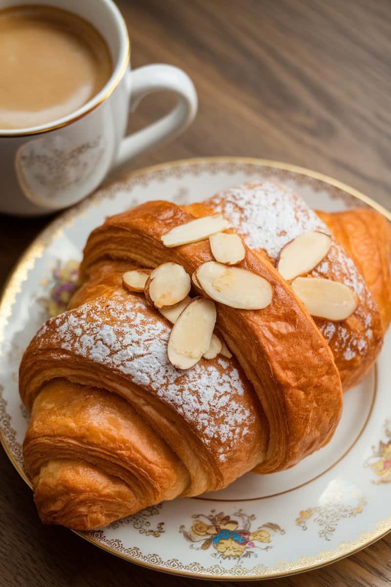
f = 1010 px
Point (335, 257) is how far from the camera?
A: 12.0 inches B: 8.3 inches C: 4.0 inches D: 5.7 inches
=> A
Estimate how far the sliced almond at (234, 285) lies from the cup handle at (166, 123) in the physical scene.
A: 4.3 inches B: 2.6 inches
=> A
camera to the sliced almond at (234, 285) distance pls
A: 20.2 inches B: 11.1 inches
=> B
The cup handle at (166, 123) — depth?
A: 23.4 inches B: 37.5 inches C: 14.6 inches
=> C
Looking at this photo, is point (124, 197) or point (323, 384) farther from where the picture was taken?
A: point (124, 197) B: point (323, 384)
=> A
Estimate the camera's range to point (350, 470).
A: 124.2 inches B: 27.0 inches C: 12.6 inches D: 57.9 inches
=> C
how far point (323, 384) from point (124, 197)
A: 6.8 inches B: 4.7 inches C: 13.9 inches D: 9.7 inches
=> B
